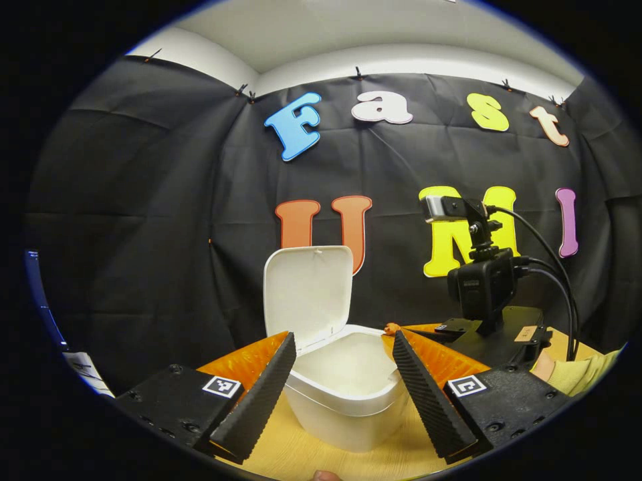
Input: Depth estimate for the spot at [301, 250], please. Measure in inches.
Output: Looks like 11.6 in.
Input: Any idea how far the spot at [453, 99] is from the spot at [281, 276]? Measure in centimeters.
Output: 92.7 cm or so.
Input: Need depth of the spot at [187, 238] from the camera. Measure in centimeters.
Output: It's roughly 61.7 cm from the lens.
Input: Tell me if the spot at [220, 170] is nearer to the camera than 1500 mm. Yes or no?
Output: yes
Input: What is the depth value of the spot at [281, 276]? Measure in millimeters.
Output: The spot at [281, 276] sits about 274 mm away.
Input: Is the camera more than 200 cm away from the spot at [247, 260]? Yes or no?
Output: no
